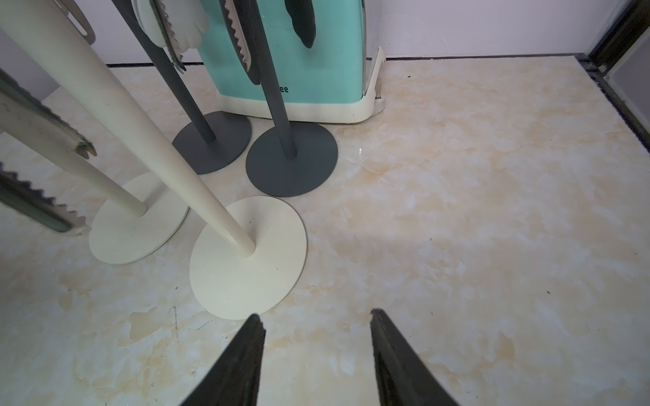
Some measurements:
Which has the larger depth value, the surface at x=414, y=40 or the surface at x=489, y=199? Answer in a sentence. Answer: It would be the surface at x=414, y=40.
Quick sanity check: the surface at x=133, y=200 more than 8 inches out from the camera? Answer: yes
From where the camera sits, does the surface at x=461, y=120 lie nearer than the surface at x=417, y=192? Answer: no
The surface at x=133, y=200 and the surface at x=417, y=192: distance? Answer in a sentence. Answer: My estimate is 14.6 inches.
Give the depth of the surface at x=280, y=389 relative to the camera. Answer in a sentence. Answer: I'd say 7.8 inches.
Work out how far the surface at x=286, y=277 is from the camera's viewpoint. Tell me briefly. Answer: 9.8 inches or so.
